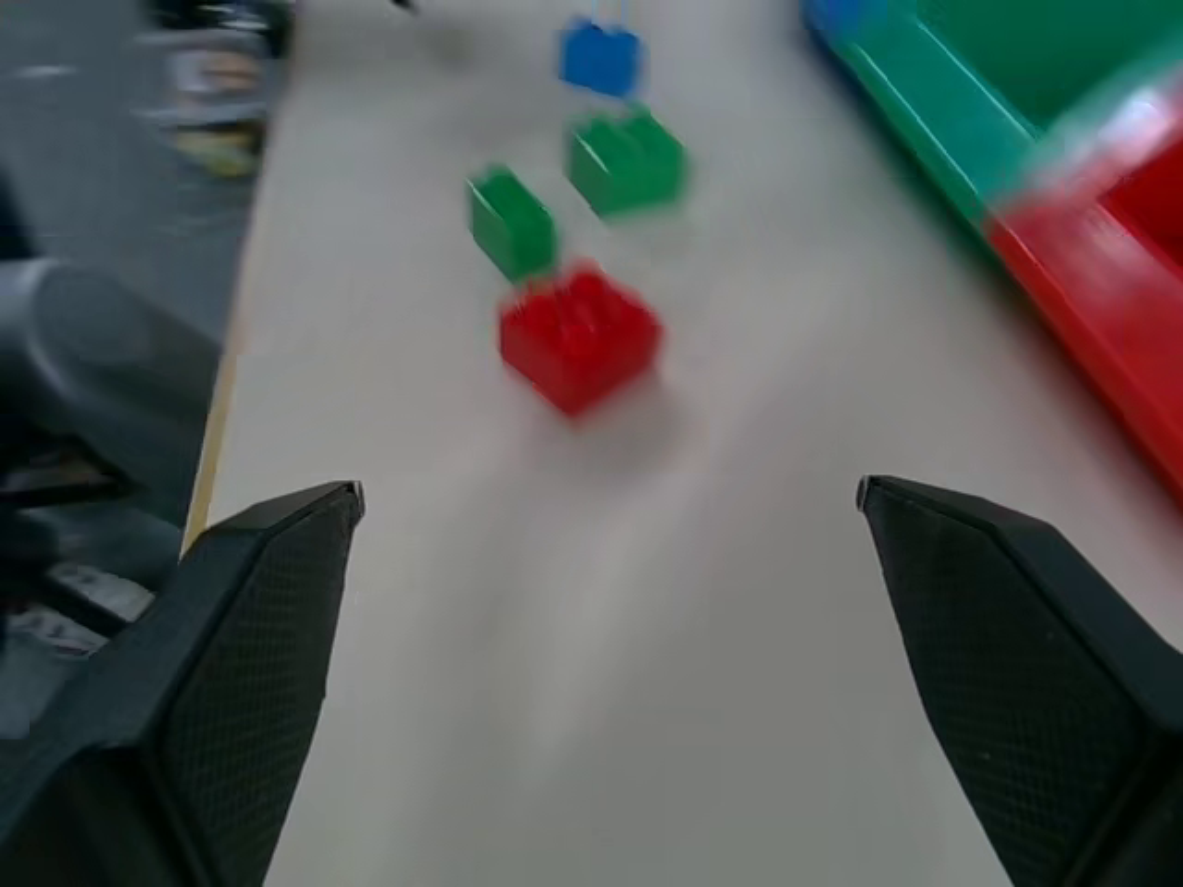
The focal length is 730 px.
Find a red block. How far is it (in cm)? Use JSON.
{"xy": [577, 337], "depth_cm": 18.6}
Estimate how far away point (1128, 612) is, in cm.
6.4
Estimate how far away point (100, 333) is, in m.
0.37
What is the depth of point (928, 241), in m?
0.25
